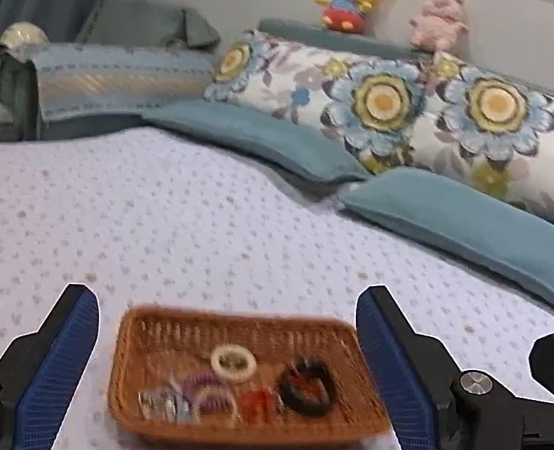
Depth estimate for point (307, 158), please.
106.2 centimeters.

Determine whether point (372, 43) or point (552, 112) is closer to the camera.
Point (552, 112).

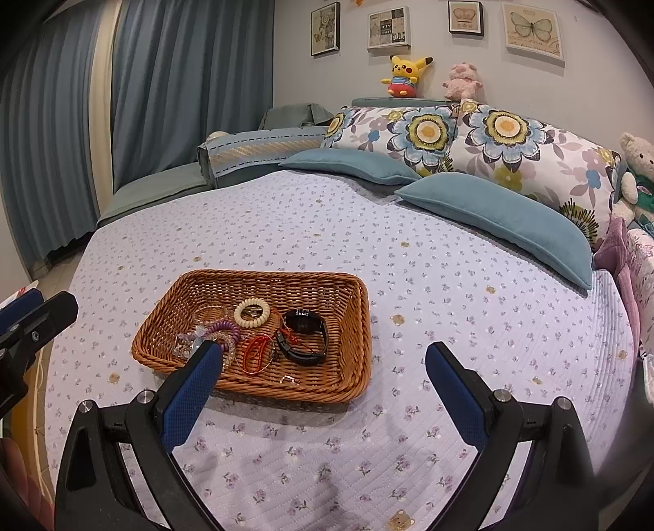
Depth estimate for point (251, 254), please.
52.3 centimeters.

Determine whether point (297, 83) or point (434, 153) is closer to the camera.
Point (434, 153).

